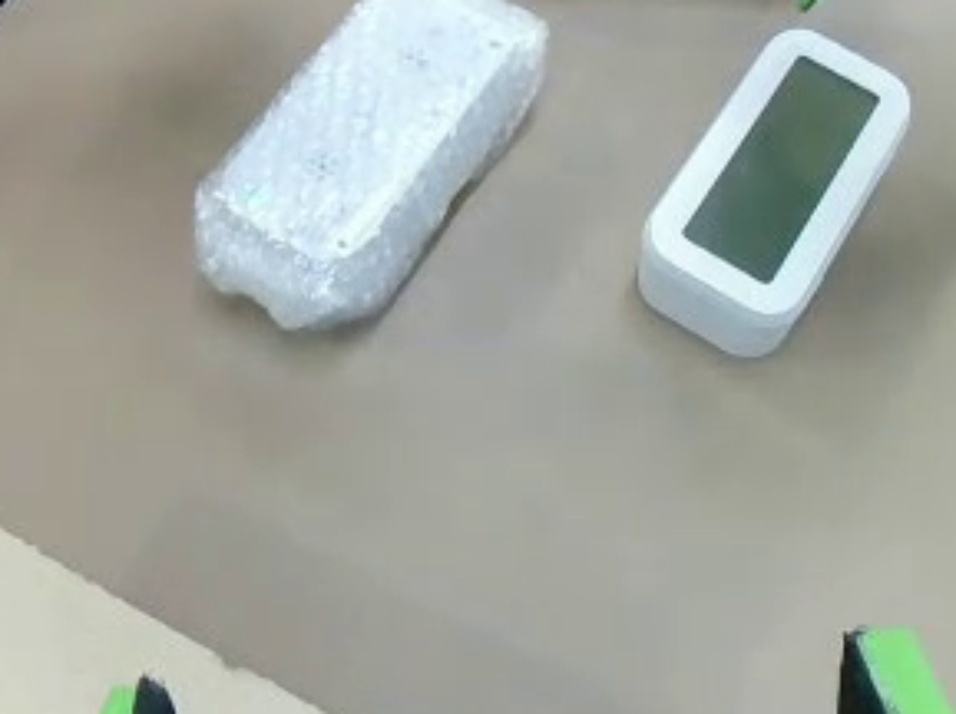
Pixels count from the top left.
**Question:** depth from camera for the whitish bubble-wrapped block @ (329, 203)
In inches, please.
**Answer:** About 18.6 inches.

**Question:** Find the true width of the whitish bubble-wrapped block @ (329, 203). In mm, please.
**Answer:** About 85 millimetres.

